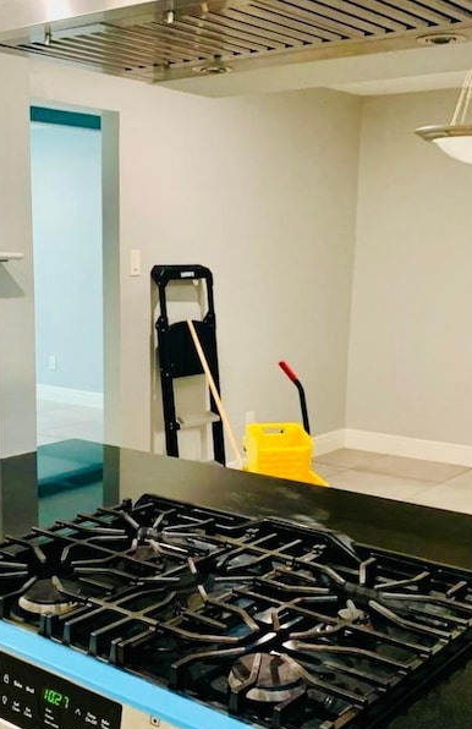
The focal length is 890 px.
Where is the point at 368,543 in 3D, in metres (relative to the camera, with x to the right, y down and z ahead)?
(0.24, 0.33, 1.62)

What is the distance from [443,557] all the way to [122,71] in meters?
1.10

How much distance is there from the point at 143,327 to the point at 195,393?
57cm

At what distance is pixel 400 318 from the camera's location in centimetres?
642

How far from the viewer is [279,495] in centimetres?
195

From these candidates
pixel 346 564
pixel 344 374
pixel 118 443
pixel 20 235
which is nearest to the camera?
pixel 346 564

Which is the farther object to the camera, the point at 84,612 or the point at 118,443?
the point at 118,443

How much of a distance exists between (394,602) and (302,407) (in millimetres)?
3756

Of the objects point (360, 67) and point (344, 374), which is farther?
point (344, 374)

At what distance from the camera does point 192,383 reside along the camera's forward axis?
16.7 ft

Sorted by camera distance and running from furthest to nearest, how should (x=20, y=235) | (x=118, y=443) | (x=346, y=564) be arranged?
(x=118, y=443) > (x=20, y=235) > (x=346, y=564)

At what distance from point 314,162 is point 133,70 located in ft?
14.4

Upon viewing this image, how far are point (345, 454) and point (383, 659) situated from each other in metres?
5.43

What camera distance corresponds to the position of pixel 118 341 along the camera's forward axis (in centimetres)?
464

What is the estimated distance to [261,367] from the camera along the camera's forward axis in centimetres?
570

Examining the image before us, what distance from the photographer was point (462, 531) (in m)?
1.73

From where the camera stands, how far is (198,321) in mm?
5081

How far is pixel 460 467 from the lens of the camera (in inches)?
241

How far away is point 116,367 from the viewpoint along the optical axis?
4658mm

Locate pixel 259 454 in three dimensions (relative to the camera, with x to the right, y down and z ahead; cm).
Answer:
(10, 39, 382)

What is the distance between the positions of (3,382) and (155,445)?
2.31 m

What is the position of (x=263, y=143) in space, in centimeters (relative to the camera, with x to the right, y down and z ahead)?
(16, -133, 552)

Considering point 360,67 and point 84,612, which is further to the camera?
point 360,67
